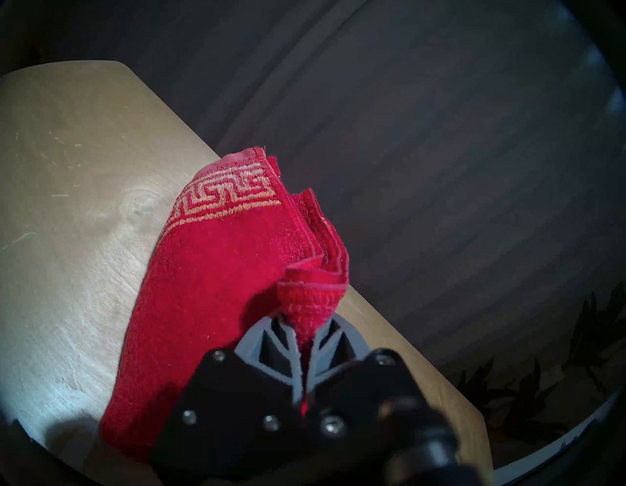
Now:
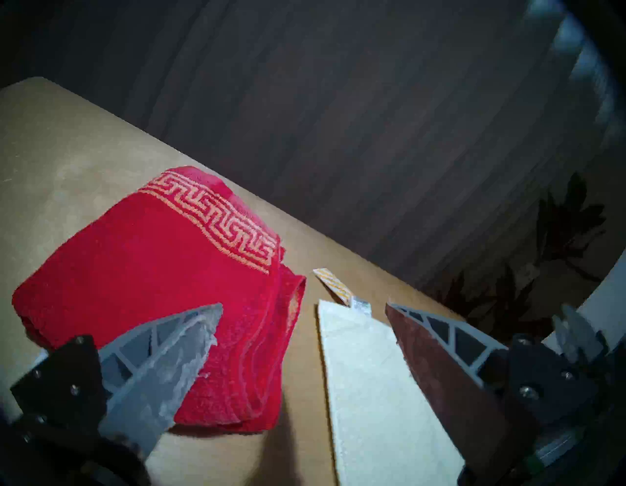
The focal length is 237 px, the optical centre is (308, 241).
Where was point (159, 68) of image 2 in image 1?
[246, 87]
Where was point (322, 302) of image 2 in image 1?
hidden
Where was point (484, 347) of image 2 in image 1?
on the gripper
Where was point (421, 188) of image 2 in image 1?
[473, 265]
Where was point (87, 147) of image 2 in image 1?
[161, 175]
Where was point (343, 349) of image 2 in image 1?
hidden
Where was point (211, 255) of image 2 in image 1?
moved
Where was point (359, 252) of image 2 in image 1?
[393, 312]
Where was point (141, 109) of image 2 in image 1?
[219, 122]
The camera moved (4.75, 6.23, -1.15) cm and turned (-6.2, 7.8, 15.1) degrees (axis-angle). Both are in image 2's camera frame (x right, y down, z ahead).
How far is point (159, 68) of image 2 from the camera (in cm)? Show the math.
Match in image 1: (246, 87)
Lens distortion: too large to triangulate
Estimated depth: about 68.3 cm
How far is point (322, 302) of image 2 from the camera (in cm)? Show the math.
Match in image 1: hidden, so can't triangulate
Estimated depth: about 29.0 cm
